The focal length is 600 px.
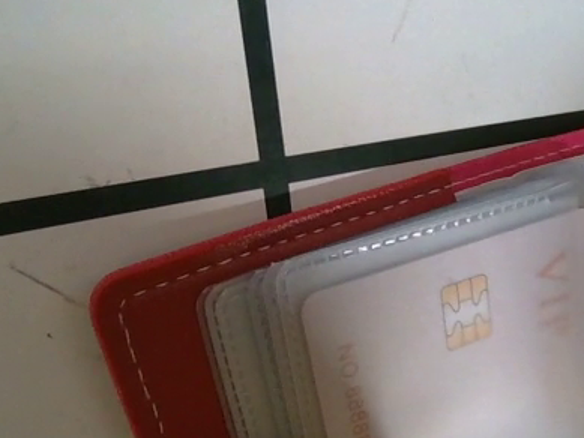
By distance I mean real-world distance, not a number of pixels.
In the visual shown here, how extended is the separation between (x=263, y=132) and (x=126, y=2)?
23mm

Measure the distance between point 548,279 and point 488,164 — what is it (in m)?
0.022

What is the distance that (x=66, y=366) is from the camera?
82 mm

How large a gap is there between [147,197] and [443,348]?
0.050 metres

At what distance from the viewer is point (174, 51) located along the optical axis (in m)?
0.080

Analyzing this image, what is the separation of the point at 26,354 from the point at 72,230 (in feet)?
0.058

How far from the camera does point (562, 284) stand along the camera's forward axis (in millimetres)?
97

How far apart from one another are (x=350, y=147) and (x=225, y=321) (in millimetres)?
32

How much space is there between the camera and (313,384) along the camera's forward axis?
0.282ft

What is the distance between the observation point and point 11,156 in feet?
0.249

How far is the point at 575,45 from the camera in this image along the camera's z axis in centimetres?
10.4

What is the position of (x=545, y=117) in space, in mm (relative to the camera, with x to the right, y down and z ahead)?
(46, -18, 105)

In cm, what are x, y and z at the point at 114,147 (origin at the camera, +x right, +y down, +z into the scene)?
(-2.2, -0.9, 8.0)

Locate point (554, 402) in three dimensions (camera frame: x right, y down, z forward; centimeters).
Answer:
(4.8, 3.3, 10.1)

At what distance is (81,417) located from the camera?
0.276ft

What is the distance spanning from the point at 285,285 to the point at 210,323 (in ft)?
0.038

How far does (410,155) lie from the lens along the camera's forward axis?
0.096 metres

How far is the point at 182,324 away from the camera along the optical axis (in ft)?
0.267
